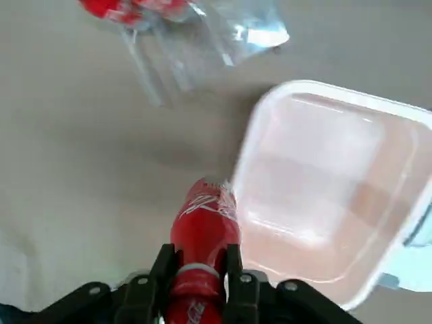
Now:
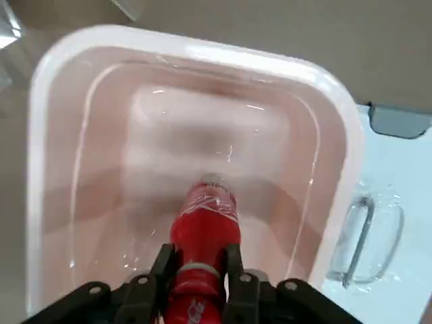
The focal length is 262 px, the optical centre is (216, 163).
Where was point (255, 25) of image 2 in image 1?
[368, 59]
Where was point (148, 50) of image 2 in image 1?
[329, 97]
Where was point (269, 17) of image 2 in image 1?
[380, 53]
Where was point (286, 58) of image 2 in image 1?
[410, 107]
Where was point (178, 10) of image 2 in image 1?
[313, 44]
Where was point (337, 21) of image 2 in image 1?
out of view
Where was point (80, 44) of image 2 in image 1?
[290, 91]
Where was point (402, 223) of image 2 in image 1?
out of view
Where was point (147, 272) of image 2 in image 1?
on the gripper
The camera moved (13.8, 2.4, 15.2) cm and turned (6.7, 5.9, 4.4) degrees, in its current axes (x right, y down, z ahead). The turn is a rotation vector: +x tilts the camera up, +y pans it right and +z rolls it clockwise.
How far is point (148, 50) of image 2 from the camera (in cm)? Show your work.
In image 1: (329, 97)
Lens distortion: small
With the camera's turn undone = (329, 97) rotated by (-6.7, -5.9, -4.4) degrees = (292, 124)
Disparity in x = 292 - 148 = 144 px
Pixels from centre = 292 - 216 = 76 px
Depth = (focal length * move right - pixels from centre * move ahead) / disparity = (262 * 13.8 - 76 * 15.2) / 144 = (3615.6 - 1155.2) / 144 = 2460.4 / 144 = 17.1 cm
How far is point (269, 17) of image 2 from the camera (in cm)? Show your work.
In image 1: (380, 53)
Lens distortion: small
With the camera's turn undone = (380, 53) rotated by (-6.7, -5.9, -4.4) degrees = (332, 82)
Disparity in y = 82 - 17 = 65 px
Pixels from centre = 82 - 163 = -81 px
Depth = (focal length * move down - pixels from centre * move ahead) / disparity = (262 * 2.4 - (-81) * 15.2) / 65 = (628.8 - (-1231.2)) / 65 = 1860 / 65 = 28.6 cm
